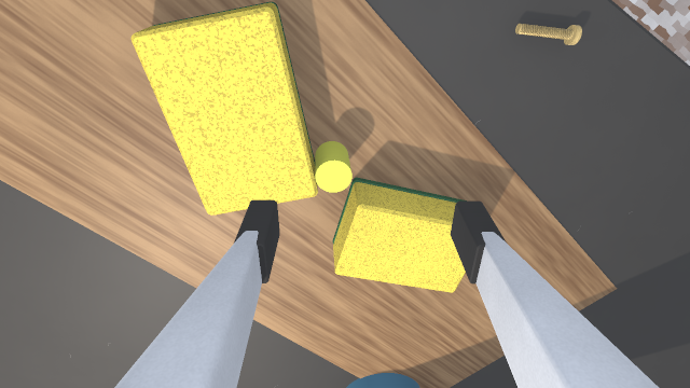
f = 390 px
(1) Is the cylinder @ (332, 167) out past 43 centimetres from the camera? Return JSON.
Solution: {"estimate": false}
(2) Is the sponge @ (232, 105) out past 28 centimetres from the camera? Return JSON.
Solution: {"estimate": false}
(3) Is the surface at (157, 310) out past 57 centimetres from the camera? Return JSON.
Solution: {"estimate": false}
(4) Is the bolt @ (552, 32) out past 10 centimetres from the camera? Return JSON.
Solution: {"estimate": true}
(5) Is the surface at (219, 210) out past 60 centimetres from the camera? Return JSON.
Solution: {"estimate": false}
(6) Is the surface at (267, 194) out past 10 centimetres from the camera? Return JSON.
Solution: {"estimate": true}
